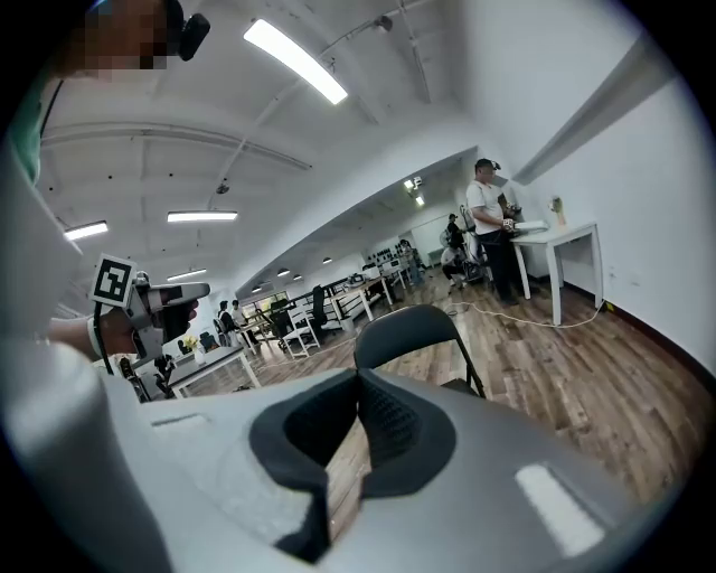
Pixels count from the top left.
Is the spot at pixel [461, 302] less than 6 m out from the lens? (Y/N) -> Y
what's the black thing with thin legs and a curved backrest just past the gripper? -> it's a chair.
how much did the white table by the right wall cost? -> can't tell from the photo.
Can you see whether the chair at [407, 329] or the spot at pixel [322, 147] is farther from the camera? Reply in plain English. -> Between the chair at [407, 329] and the spot at pixel [322, 147], the one lying at greater depth is the spot at pixel [322, 147].
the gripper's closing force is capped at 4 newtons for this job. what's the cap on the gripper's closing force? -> it's capped at 4 newtons.
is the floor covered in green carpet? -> no, it's a brown wood-look floor.
